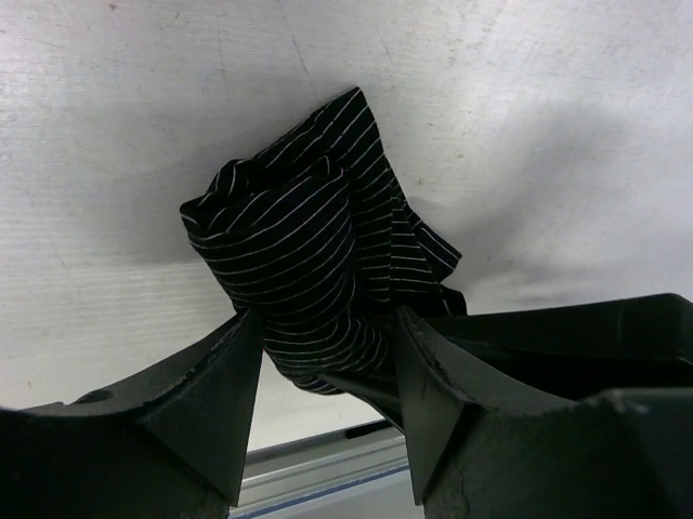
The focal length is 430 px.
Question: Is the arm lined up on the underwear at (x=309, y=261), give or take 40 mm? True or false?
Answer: true

